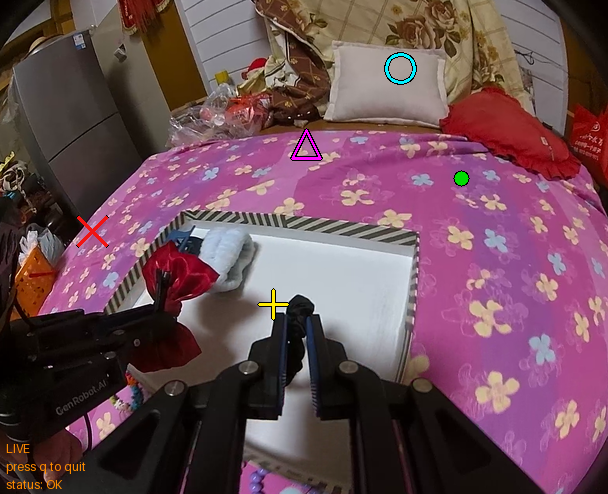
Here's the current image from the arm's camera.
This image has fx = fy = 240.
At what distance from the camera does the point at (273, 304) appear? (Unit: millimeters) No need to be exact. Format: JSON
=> {"answer_mm": 231}
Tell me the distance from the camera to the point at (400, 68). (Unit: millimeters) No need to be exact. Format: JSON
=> {"answer_mm": 583}
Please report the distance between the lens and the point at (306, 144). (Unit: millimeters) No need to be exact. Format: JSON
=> {"answer_mm": 508}
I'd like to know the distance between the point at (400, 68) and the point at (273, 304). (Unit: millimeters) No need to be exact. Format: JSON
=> {"answer_mm": 825}
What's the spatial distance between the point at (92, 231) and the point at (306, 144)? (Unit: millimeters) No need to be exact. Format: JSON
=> {"answer_mm": 659}
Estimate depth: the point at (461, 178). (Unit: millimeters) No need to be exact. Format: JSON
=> {"answer_mm": 329}
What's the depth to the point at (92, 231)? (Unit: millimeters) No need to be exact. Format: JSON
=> {"answer_mm": 506}
